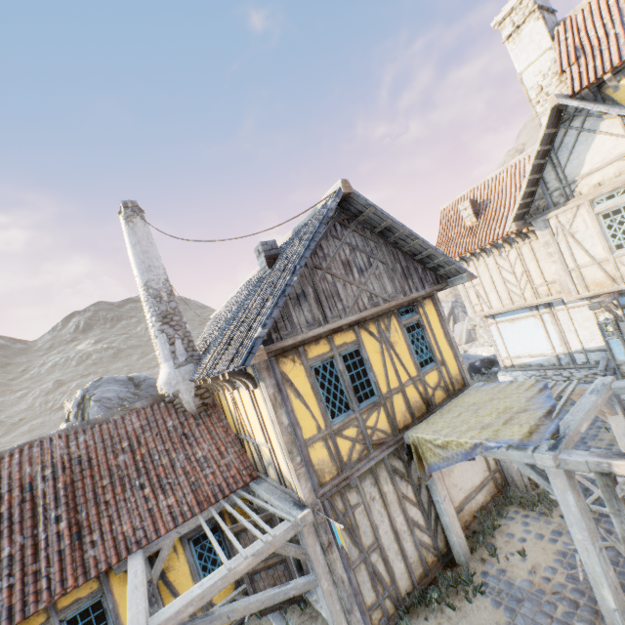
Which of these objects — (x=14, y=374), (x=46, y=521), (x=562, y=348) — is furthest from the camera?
(x=14, y=374)

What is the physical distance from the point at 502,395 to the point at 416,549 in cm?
390

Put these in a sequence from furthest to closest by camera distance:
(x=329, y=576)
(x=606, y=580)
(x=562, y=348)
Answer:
(x=562, y=348) > (x=329, y=576) > (x=606, y=580)

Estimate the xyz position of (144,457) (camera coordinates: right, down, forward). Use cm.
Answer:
(-446, 384, 827)

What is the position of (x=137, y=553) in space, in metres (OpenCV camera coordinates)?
(-3.63, 4.99, 6.47)

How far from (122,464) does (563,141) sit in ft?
52.0

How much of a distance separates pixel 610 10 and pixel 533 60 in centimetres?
225

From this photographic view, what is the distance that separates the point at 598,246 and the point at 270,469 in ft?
37.8

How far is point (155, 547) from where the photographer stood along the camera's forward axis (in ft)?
22.4

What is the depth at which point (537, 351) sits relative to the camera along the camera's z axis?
13711 millimetres

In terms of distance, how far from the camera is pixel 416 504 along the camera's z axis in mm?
7090

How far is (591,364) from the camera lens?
12.1 meters

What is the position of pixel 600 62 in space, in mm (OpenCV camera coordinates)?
(8046, -6980, 8742)

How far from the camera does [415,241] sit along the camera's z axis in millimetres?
7984

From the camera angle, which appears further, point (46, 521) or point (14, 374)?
point (14, 374)

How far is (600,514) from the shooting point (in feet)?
22.9

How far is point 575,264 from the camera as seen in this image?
10195mm

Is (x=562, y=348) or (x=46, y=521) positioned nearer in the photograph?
(x=46, y=521)

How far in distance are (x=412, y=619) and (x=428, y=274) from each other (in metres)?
7.69

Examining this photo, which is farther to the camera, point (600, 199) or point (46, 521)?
point (600, 199)

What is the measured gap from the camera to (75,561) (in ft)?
20.7

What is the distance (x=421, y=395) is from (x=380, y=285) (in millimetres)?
2979

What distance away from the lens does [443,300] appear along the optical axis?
211 ft
